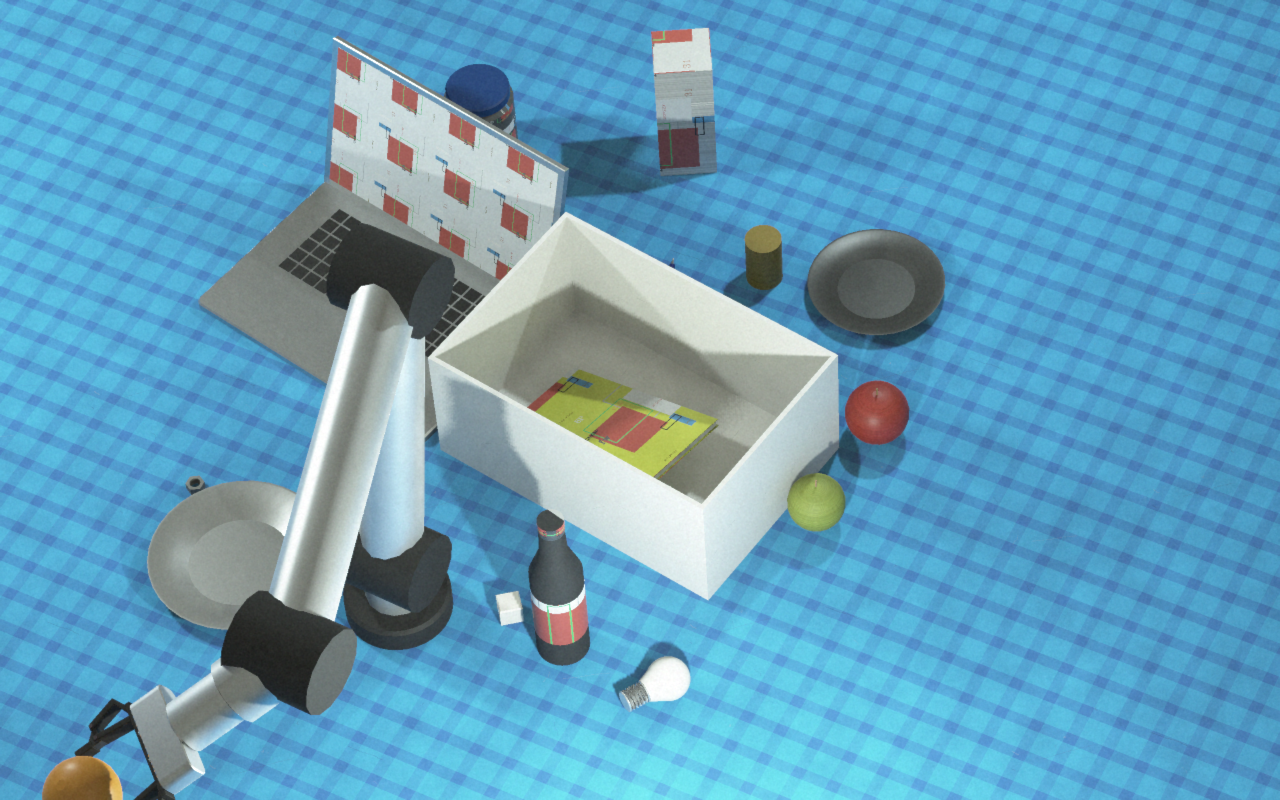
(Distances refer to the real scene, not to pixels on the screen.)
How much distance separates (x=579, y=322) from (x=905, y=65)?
56.4 cm

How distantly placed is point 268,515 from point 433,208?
17.62 inches

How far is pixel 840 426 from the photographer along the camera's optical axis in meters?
4.81

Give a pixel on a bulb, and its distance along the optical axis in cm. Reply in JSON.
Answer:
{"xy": [658, 684], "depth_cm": 455.3}

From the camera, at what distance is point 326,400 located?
13.852 ft

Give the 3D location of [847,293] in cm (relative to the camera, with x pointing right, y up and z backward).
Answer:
(24.5, 12.6, -492.9)

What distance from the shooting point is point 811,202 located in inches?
197.80

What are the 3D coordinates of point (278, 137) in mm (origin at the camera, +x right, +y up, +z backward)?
(-445, 323, -5129)

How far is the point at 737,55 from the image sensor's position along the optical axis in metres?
5.18

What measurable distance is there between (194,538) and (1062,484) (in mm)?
991

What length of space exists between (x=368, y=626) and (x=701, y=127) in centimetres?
78.2

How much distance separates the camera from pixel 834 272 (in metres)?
4.94

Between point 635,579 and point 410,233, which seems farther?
point 410,233

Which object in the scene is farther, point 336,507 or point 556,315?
point 556,315

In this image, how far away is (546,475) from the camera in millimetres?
4702

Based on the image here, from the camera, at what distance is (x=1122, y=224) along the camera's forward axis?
4.98 metres

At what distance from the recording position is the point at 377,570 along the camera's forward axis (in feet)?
14.97

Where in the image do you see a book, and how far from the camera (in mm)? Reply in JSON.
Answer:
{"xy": [624, 420], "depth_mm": 4769}
